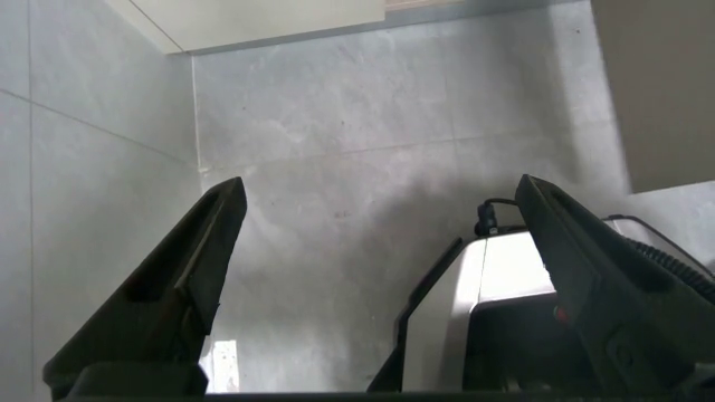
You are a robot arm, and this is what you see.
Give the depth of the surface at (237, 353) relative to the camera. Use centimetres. 76.5 cm
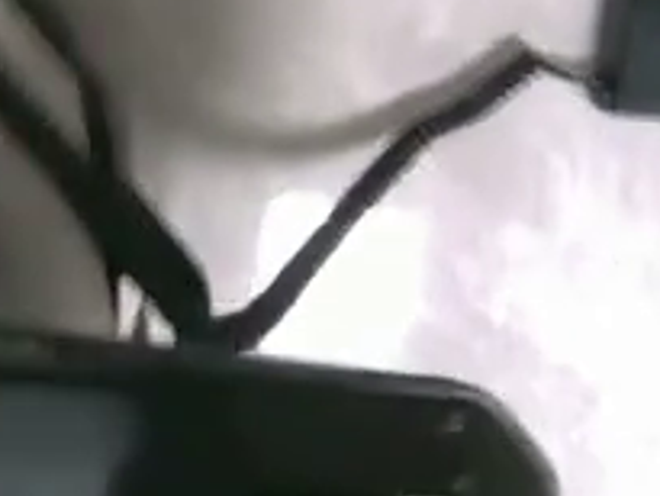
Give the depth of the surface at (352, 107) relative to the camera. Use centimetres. 80.3 cm
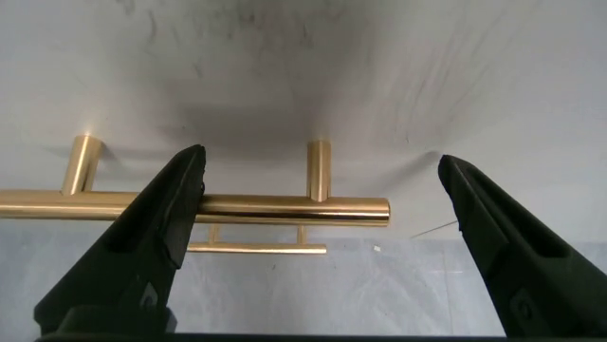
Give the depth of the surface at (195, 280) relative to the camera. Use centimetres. 50.0 cm
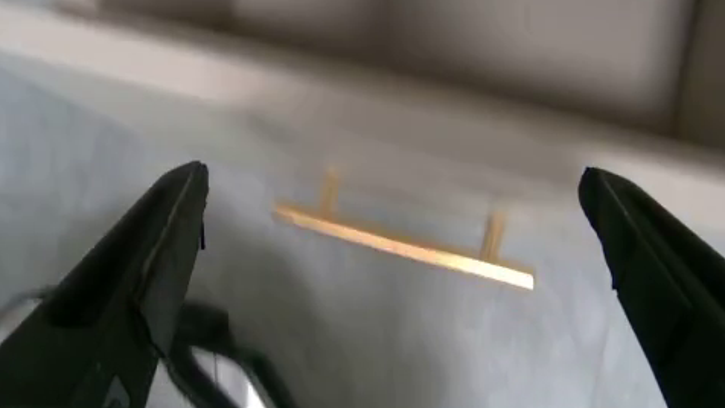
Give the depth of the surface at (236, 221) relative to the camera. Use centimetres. 72.1 cm
